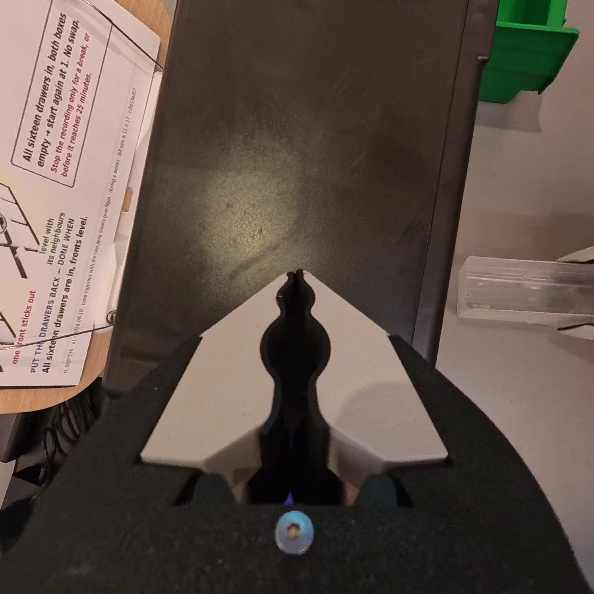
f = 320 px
Can you tell how far the spot at (96, 453) is from the camera? Tell me briefly.
Roughly 6.4 cm.
Distance of the spot at (585, 412) relative to the spot at (224, 20)? Answer in a sentence.
It's about 45.9 cm.
Estimate how far from the lens the spot at (224, 20) is. Answer in a sentence.
The spot at (224, 20) sits about 17.2 cm away.
distance from camera to the spot at (58, 190)? Tell me briefly.
Close to 22.6 cm.
